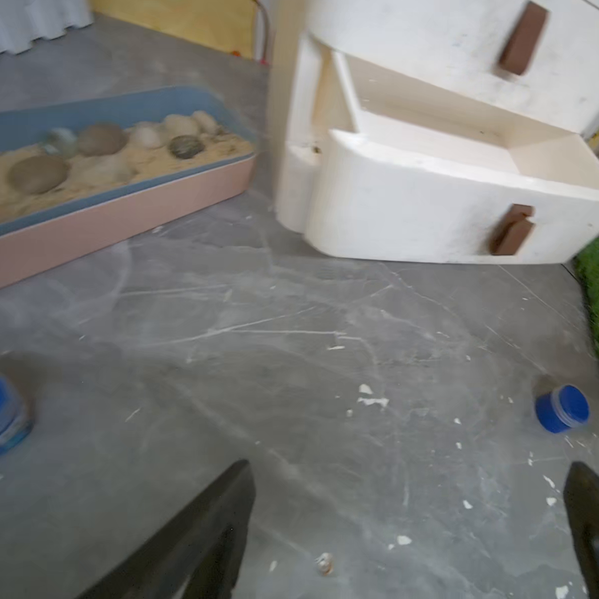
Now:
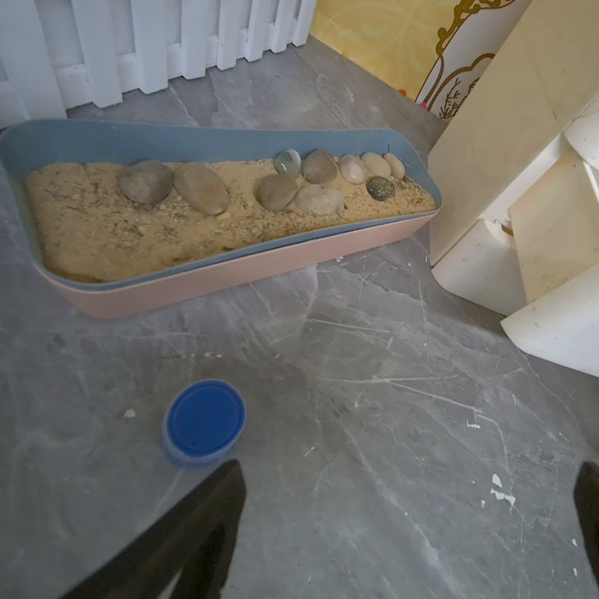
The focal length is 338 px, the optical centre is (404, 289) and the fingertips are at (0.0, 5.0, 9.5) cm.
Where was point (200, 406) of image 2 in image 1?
out of view
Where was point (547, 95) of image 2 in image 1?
out of view
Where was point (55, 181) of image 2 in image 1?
out of view
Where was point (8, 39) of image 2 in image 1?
out of view
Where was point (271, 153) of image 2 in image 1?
[33, 138]
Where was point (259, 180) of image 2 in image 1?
[12, 167]
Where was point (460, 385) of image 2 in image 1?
[317, 315]
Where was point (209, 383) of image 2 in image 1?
out of view
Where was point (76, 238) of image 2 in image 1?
out of view
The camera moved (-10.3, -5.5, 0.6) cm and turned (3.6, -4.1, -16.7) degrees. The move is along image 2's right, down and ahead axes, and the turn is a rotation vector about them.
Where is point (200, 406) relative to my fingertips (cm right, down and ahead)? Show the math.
Match in image 1: out of view, so can't triangulate
Depth: about 15.4 cm
Right of the camera: about -9.3 cm
Down from the camera: about 5.0 cm
From the fingertips = (right, down, depth) - fingertips = (-9.3, 5.0, 15.4) - (0.0, 5.0, 9.5) = (-9.3, 0.0, 5.9) cm
Would closing now pinch that exact spot? no
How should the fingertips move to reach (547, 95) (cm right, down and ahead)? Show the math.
Match in image 1: out of view, so can't triangulate
Depth: about 23.7 cm
Right of the camera: about 10.1 cm
Down from the camera: about -12.7 cm
From the fingertips = (right, down, depth) - fingertips = (10.1, -12.7, 23.7) - (0.0, 5.0, 9.5) = (10.1, -17.7, 14.2) cm
Would closing now pinch that exact spot? no
